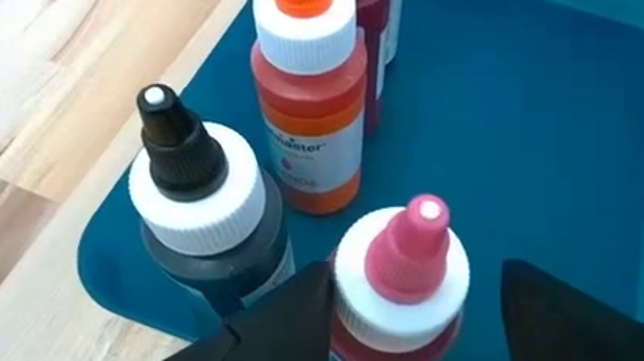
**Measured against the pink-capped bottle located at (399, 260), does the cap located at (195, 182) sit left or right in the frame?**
Left

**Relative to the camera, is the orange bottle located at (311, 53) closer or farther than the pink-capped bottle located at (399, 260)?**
Farther

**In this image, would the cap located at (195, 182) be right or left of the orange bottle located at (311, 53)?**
Left

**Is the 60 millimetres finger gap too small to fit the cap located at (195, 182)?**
Nope

